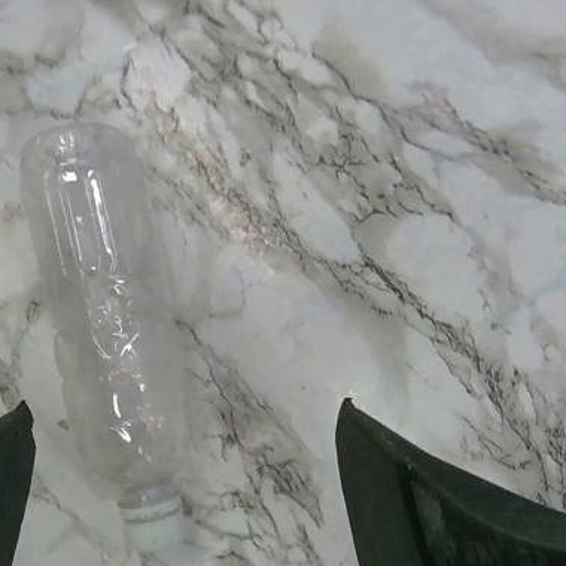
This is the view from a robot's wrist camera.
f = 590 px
Question: Of the left or right border of the picture, which does the white cap seen at x=152, y=526 sit away from?
(A) right
(B) left
Answer: A

Question: Suppose the image is a map with north at the top. Is the bottle seen at x=100, y=250 north of the white cap seen at x=152, y=526?
(A) yes
(B) no
Answer: A

